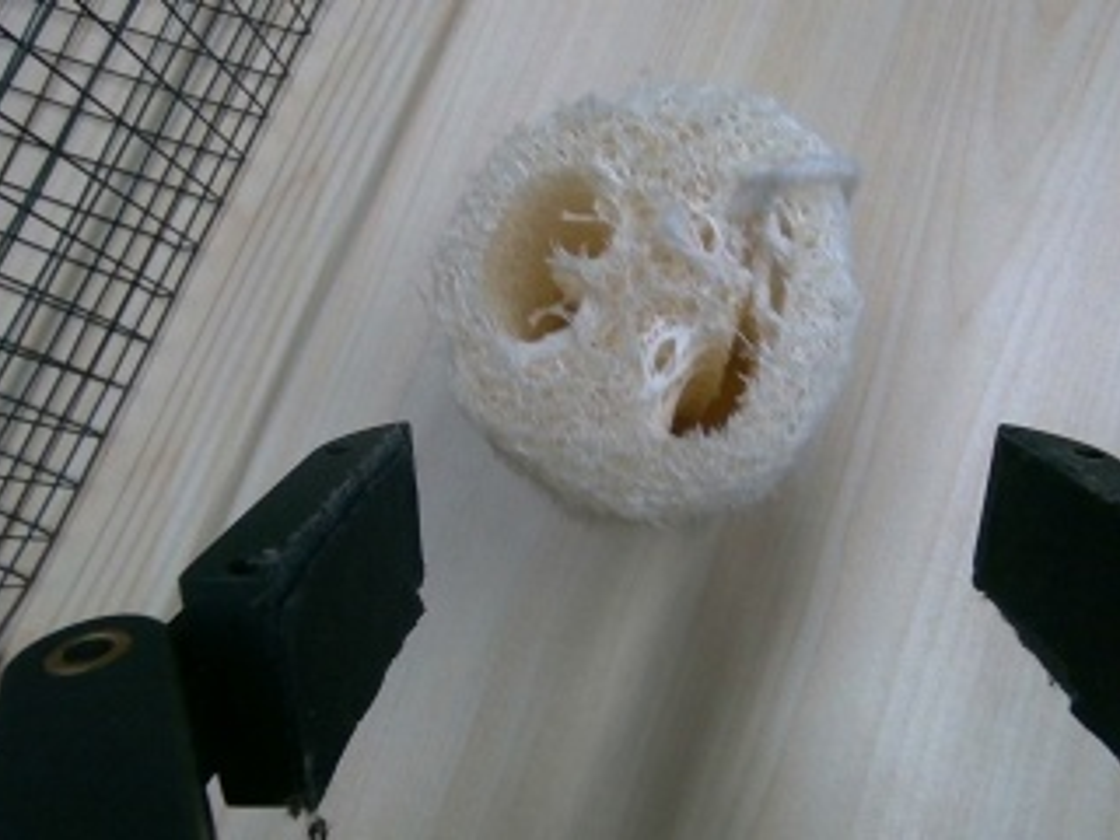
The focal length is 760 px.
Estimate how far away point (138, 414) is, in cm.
18.9
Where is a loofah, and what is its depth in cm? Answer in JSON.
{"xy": [645, 302], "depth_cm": 10.4}
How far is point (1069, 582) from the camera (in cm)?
8.2
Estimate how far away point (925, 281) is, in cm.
18.1
